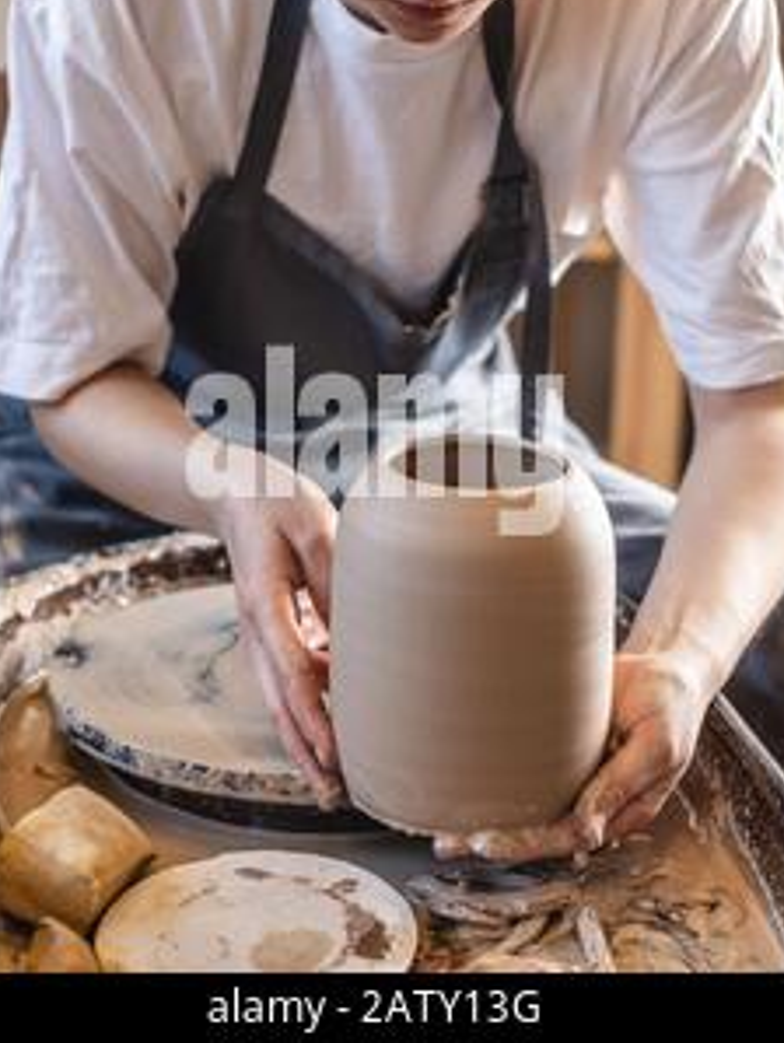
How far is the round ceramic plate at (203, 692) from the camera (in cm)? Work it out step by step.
Edge pixels: (61, 636), (369, 825)
True span ~ 17.9 cm
Apparent span = sqrt((369 - 61)**2 + (825 - 636)**2) = 361 px
Focal length ~ 2020 px
Distance from the camera = focal length * true span / apparent span = 2020 * 17.9 / 361 = 100.2 cm
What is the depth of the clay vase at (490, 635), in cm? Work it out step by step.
Edge pixels: (472, 434), (472, 833)
True span ~ 16.9 cm
Apparent span = 833 - 434 = 399 px
Distance from the camera = focal length * true span / apparent span = 2020 * 16.9 / 399 = 85.6 cm
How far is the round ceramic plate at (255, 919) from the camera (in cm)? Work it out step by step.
Edge pixels: (99, 920), (417, 920)
True span ~ 13.5 cm
Apparent span = 417 - 99 = 318 px
Distance from the camera = focal length * true span / apparent span = 2020 * 13.5 / 318 = 85.8 cm
